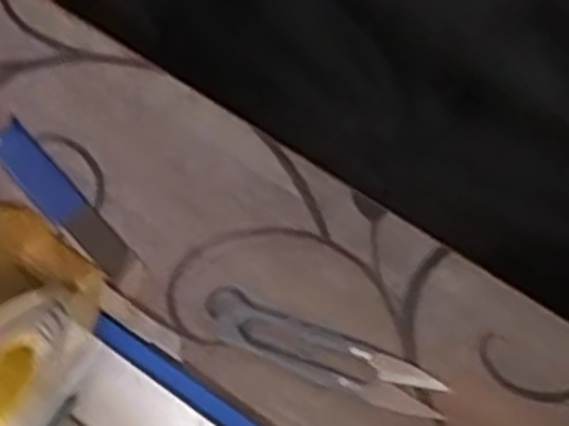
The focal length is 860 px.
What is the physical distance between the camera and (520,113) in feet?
0.926

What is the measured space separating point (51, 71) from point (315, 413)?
0.207 m

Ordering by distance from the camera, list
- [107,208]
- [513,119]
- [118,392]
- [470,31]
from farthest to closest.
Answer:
[107,208] → [118,392] → [513,119] → [470,31]

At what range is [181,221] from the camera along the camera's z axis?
15.66 inches

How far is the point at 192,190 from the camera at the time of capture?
40.3 cm

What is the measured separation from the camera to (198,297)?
386 mm

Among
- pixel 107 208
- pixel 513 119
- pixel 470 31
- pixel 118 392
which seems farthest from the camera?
pixel 107 208

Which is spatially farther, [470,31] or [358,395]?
[358,395]

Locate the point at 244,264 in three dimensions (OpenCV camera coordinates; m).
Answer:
(-0.018, 0.024, 0.392)

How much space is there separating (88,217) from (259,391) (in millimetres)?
114

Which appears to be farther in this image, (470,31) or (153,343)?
(153,343)

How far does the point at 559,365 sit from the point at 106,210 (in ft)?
0.714

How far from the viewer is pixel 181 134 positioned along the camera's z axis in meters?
0.411

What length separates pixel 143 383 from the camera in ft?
1.195

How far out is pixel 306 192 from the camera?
1.318ft

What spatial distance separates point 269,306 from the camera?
0.388 metres

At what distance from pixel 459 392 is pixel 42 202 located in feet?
0.686

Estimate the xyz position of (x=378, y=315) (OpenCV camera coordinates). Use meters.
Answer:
(0.042, 0.046, 0.387)

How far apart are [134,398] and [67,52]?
17.5cm

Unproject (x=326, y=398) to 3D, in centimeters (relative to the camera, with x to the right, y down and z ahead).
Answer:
(1.8, 8.2, 37.6)

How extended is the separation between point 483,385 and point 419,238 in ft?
0.235

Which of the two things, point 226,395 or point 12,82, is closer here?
point 226,395

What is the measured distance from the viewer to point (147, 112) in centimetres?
41.4
